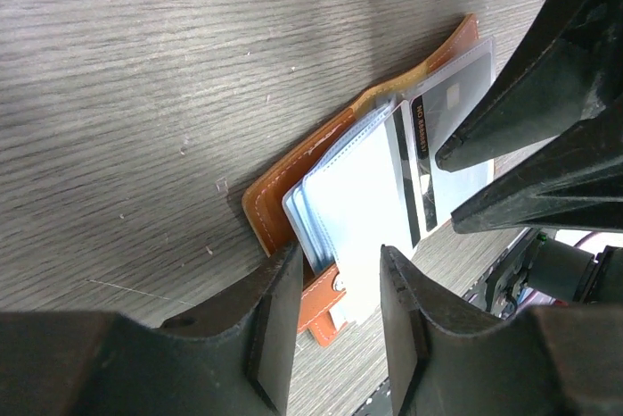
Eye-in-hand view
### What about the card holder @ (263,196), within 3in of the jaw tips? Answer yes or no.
yes

